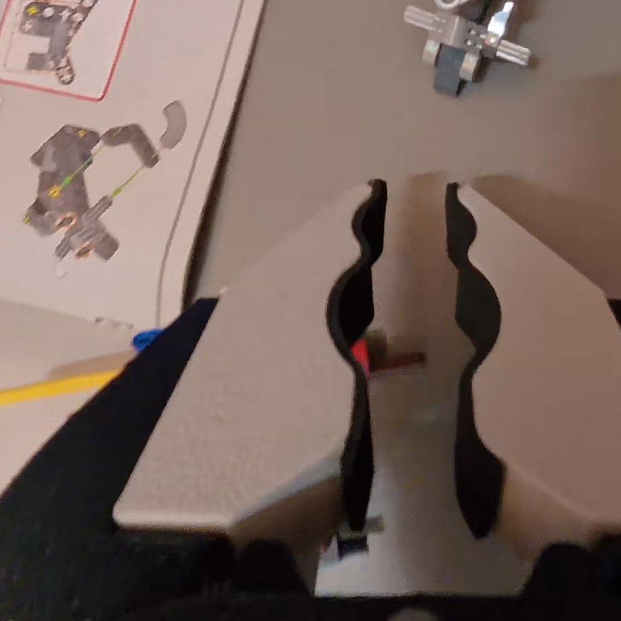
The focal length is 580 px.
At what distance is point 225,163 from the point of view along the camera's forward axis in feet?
0.636

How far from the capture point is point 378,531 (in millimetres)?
180

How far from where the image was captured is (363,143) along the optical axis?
0.181 m

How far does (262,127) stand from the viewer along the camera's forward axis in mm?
190

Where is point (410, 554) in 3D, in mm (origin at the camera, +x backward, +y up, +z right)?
(-177, -70, 33)

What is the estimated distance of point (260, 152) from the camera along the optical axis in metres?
0.190

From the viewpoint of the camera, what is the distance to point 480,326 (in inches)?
3.94

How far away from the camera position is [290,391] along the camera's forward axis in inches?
3.27

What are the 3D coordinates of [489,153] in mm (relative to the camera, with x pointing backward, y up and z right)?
(-169, 50, 58)

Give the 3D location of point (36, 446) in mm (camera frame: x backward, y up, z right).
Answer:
(-192, -37, -75)

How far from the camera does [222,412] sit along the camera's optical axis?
8.1 centimetres

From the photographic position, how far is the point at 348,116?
0.182 metres
